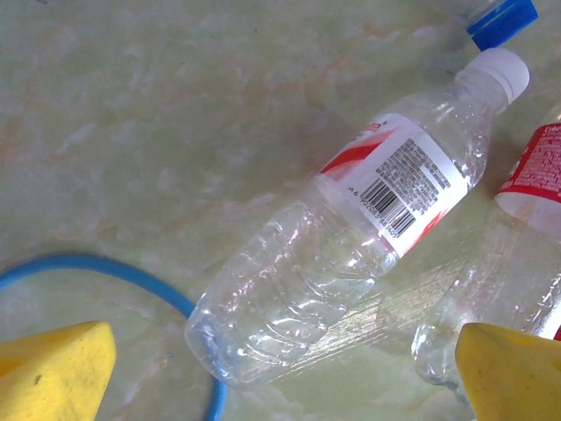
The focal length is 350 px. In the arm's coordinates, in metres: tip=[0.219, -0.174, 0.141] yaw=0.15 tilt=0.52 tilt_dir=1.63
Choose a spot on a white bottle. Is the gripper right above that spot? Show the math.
White bottle: pixel (320, 256)
Spot straight below the gripper: (278, 273)
Error right in the image ≈ 0.020 m
Error up in the image ≈ 0.008 m
Image right, in the arm's axes = (cos(yaw), sin(yaw)) = (cos(0.15), sin(0.15)) = (0.989, 0.149)
Image up, in the arm's axes = (-sin(yaw), cos(yaw)) = (-0.149, 0.989)
Move = error right × image right + error up × image up = 0.020 × (0.989, 0.149) + 0.008 × (-0.149, 0.989) = (0.019, 0.011) m
Target = tip + move = (0.219, -0.174) + (0.019, 0.011) = (0.238, -0.163) m
Length of the move = √(0.019² + 0.011²) = 0.022 m
Lined up (within 0.02 m)? 0.022 ≥ 0.02, so no
